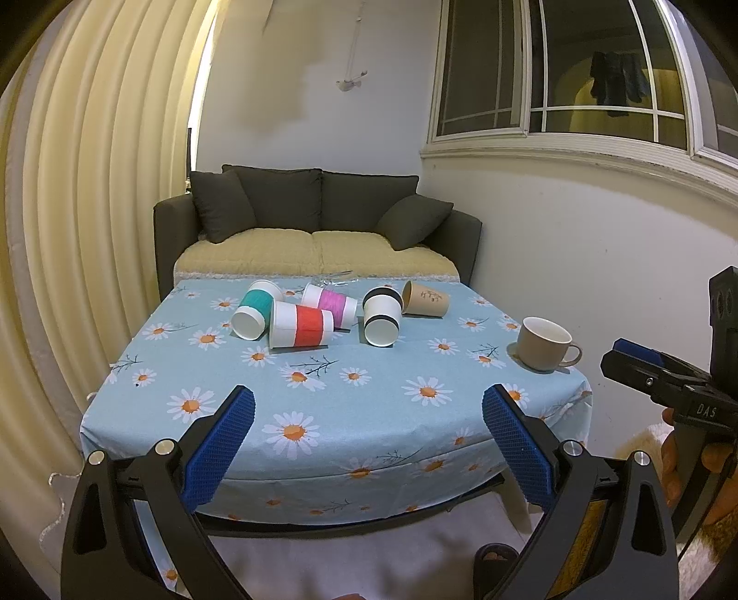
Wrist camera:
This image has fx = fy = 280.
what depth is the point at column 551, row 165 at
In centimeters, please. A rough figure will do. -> It's roughly 73 centimeters from the lens.
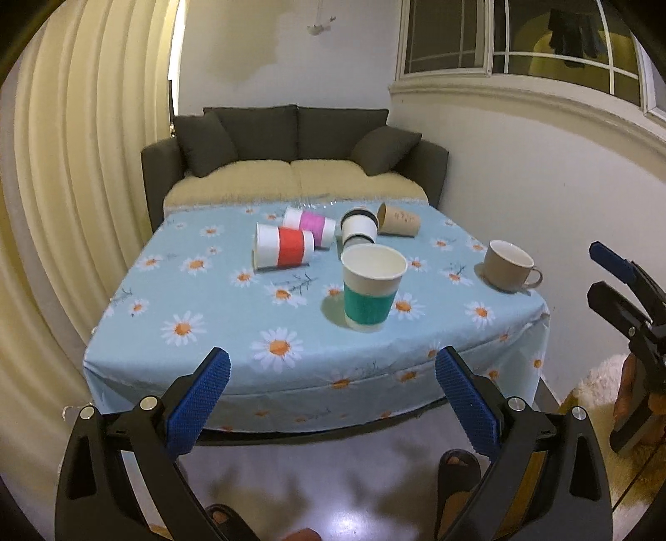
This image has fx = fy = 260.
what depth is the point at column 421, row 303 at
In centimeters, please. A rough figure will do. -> It's roughly 37 centimeters from the lens.
